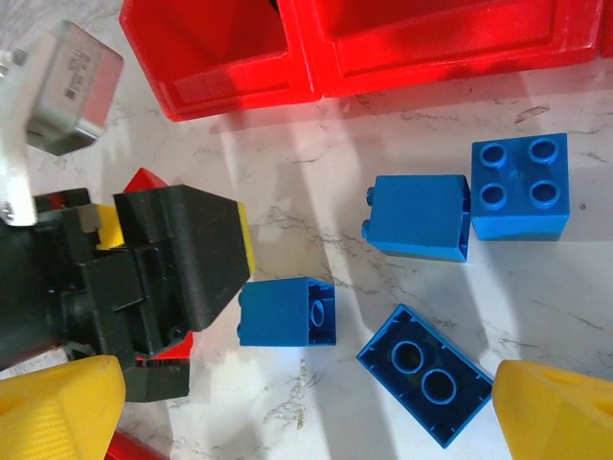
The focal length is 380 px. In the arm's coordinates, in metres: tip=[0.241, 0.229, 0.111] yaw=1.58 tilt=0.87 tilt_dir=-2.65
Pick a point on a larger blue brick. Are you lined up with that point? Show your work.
Larger blue brick: at (437, 383)
Where the gripper would land if lowered vertically: (398, 370)
Gap right in the picture ≈ 0.015 m
Gap up in the picture ≈ -0.005 m
Picture right, in the arm's axes = (cos(yaw), sin(yaw)) = (cos(1.58), sin(1.58)) = (-0.009, 1.000)
Picture up, in the arm's axes = (-sin(yaw), cos(yaw)) = (-1.000, -0.009)
Move = gap right × picture right + gap up × picture up = 0.015 × (-0.009, 1.000) + (-0.005) × (-1.000, -0.009) = (0.005, 0.015) m
New position = tip + move = (0.241, 0.229) + (0.005, 0.015) = (0.246, 0.244) m
Distance to move = √(0.005² + 0.015²) = 0.016 m
Lined up (within 0.02 m)? 0.016 < 0.02, so yes
